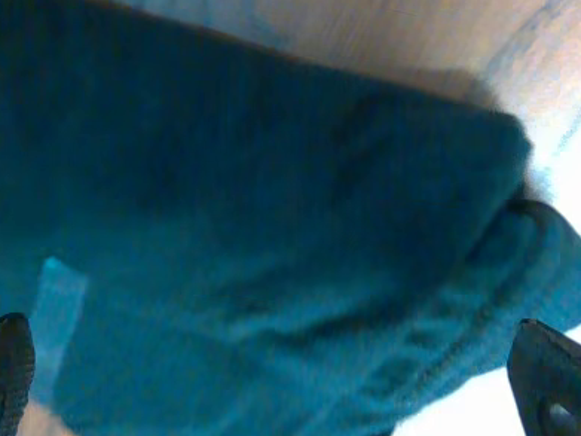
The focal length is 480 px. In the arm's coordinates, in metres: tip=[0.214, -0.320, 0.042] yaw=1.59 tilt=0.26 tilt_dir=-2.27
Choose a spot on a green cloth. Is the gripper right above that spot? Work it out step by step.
Green cloth: at (283, 212)
Going straight down, the gripper lands at: (288, 301)
Offset right in the image ≈ -0.002 m
Offset up in the image ≈ 0.022 m
Image right, in the arm's axes = (cos(yaw), sin(yaw)) = (cos(1.59), sin(1.59)) = (-0.019, 1.000)
Image up, in the arm's axes = (-sin(yaw), cos(yaw)) = (-1.000, -0.019)
Move = offset right · image right + offset up · image up = -0.002 · (-0.019, 1.000) + 0.022 · (-1.000, -0.019) = (-0.022, -0.002) m
New position = tip + move = (0.214, -0.320) + (-0.022, -0.002) = (0.192, -0.322) m
Distance to move = √((-0.022)² + (-0.002)²) = 0.022 m
Lined up (within 0.02 m)? 0.022 ≥ 0.02, so no
